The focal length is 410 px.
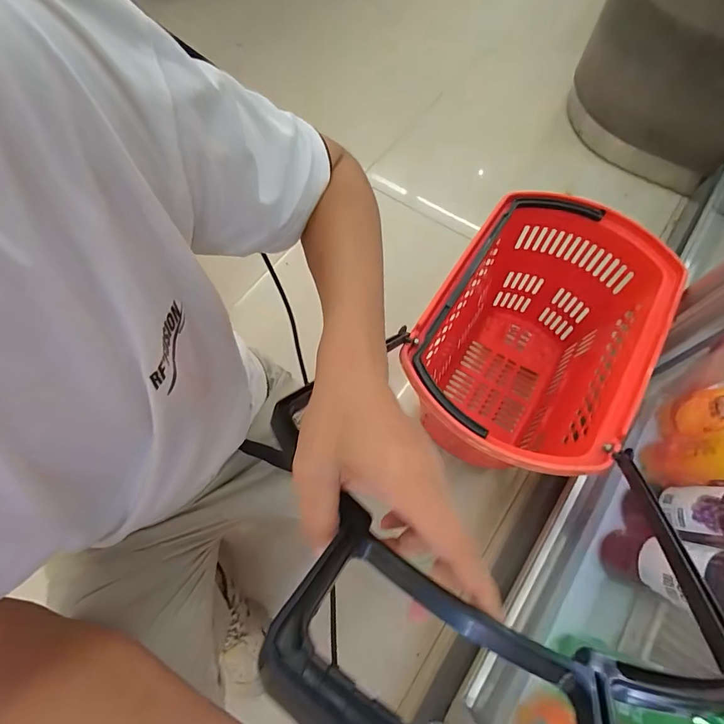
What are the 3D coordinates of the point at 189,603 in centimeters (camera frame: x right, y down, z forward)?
(-20.0, 27.9, 47.6)

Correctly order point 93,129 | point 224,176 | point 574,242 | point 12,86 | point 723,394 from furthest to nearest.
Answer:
point 574,242 > point 723,394 > point 224,176 > point 93,129 > point 12,86

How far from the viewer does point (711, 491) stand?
539 millimetres

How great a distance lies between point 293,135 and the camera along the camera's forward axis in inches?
11.94

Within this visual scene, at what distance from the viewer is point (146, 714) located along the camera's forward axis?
324mm

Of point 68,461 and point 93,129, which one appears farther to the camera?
point 68,461

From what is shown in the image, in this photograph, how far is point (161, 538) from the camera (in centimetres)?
48.8

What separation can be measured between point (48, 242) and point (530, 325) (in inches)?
35.90

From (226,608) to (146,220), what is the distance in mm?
675

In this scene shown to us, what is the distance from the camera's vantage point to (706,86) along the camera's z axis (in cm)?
94.3

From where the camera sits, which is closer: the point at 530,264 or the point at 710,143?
the point at 530,264

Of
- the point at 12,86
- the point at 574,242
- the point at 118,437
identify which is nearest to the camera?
the point at 12,86

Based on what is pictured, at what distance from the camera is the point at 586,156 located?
1.27 metres

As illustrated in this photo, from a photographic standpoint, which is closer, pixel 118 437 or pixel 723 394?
pixel 118 437

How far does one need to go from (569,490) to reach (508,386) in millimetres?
273

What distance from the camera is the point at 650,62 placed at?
97.6cm

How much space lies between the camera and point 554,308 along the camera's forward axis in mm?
875

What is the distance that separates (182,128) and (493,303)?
0.82 meters

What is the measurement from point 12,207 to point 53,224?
0.58 inches

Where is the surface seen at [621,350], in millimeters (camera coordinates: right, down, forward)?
(413, -18, 653)

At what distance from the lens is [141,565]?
1.546 ft

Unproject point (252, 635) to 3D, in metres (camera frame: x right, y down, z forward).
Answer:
(-0.185, 0.463, 0.697)

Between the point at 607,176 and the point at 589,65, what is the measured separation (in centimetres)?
30.4
